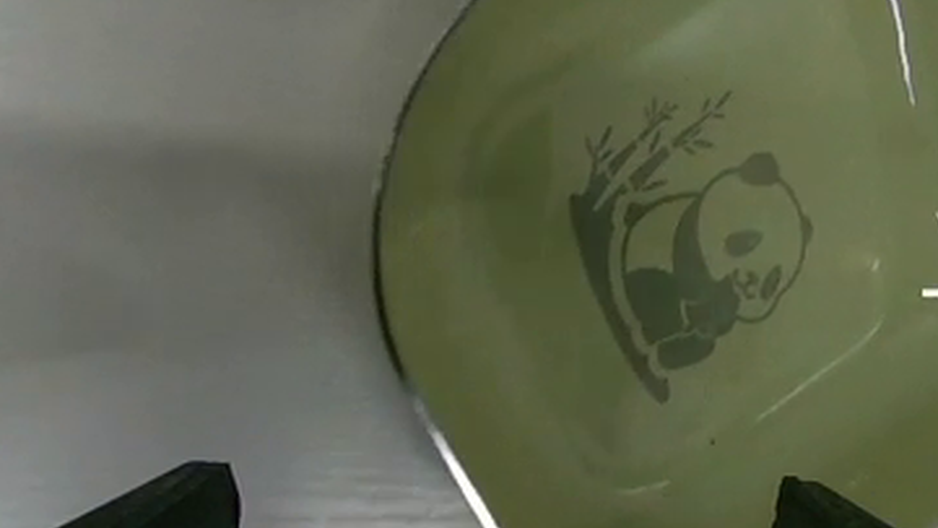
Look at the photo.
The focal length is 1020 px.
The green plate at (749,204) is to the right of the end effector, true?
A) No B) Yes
B) Yes
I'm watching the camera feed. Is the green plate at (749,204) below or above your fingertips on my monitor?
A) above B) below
A) above
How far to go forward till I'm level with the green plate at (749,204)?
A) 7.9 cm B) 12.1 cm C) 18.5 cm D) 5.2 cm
A) 7.9 cm
